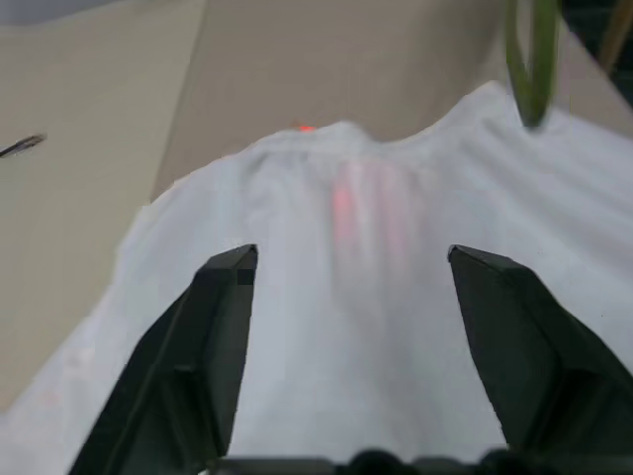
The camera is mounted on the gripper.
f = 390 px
Looking through the camera, point x=393, y=101 is about 13.6 inches away.
Looking through the camera, point x=207, y=211 is about 10.1 inches away.
Looking through the camera, point x=587, y=67 is about 12.4 inches away.
